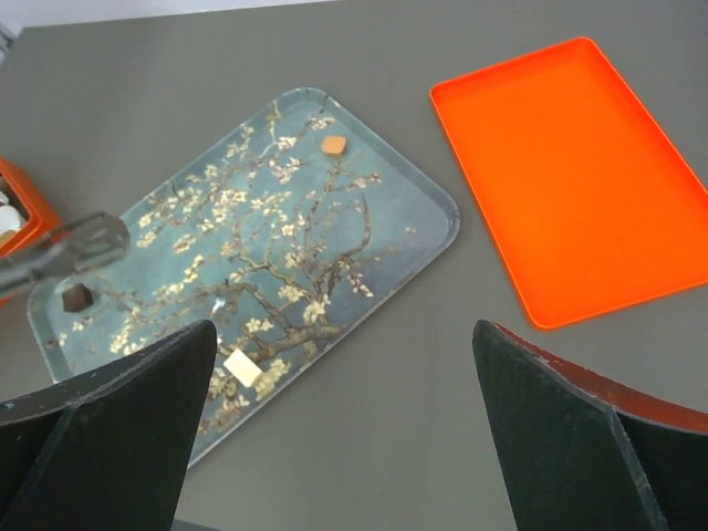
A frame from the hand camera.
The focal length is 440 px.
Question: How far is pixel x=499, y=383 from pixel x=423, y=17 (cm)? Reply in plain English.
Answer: The actual distance between pixel x=499, y=383 and pixel x=423, y=17 is close to 61.3 centimetres.

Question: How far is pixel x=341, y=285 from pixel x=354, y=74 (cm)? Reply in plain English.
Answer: The actual distance between pixel x=341, y=285 and pixel x=354, y=74 is close to 30.6 centimetres.

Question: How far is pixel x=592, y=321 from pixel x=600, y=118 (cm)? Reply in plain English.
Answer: The actual distance between pixel x=592, y=321 and pixel x=600, y=118 is close to 23.8 centimetres.

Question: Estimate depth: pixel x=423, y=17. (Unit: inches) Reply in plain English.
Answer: Seen from the camera, pixel x=423, y=17 lies at a depth of 23.6 inches.

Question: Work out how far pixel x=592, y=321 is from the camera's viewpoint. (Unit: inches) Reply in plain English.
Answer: The distance between the lens and pixel x=592, y=321 is 15.5 inches.

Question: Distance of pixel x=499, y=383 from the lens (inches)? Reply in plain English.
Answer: The camera is separated from pixel x=499, y=383 by 4.9 inches.

